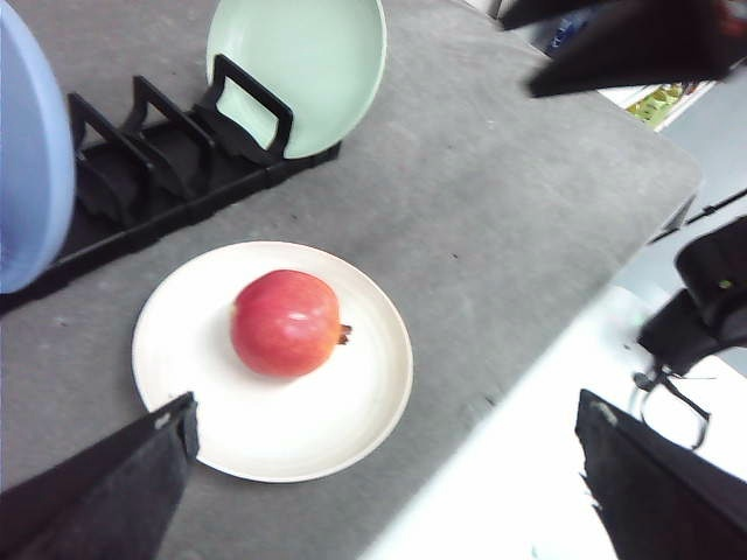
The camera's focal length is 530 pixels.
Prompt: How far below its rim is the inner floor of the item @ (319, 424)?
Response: 2.0 centimeters

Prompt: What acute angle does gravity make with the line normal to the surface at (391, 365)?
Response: 30 degrees

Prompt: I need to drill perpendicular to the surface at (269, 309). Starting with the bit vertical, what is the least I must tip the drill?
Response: 19 degrees

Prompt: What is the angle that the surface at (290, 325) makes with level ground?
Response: 27 degrees

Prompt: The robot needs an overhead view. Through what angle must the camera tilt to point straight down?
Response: 42 degrees

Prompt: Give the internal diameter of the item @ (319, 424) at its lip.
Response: 19.2 centimeters

